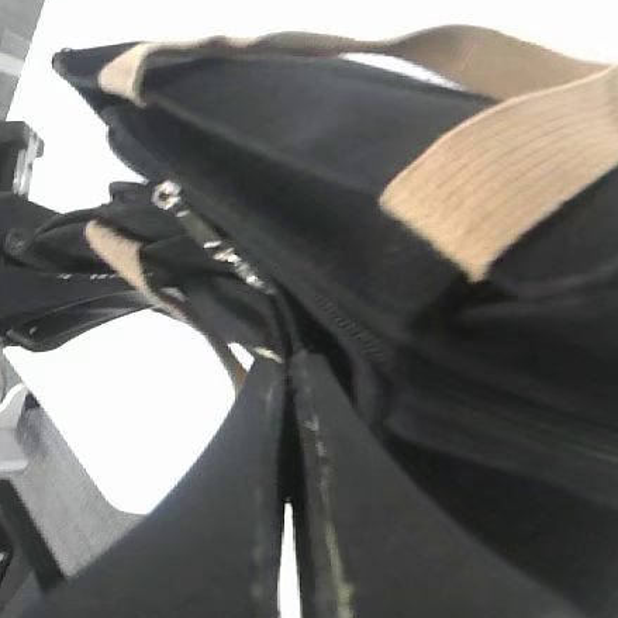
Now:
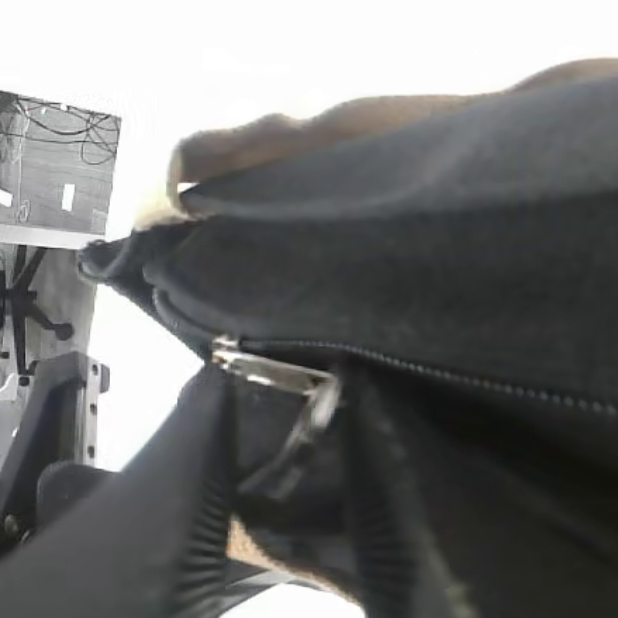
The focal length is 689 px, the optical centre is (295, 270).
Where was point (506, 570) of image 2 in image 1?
on the gripper
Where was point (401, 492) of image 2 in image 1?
on the gripper
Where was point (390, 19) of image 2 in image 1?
out of view
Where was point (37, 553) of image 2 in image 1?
on the gripper
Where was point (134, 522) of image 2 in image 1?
on the gripper
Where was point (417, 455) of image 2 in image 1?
on the gripper
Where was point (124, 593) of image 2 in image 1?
on the gripper
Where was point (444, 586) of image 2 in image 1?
on the gripper
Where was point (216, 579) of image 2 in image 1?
on the gripper
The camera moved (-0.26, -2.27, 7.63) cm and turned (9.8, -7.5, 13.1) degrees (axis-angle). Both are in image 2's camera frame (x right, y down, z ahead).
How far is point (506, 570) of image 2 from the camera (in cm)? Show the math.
Match in image 1: it moves with the camera, so can't triangulate
Depth ~ 6.3 cm
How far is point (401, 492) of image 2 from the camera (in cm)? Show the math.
Match in image 1: it moves with the camera, so can't triangulate
Depth ~ 7.9 cm
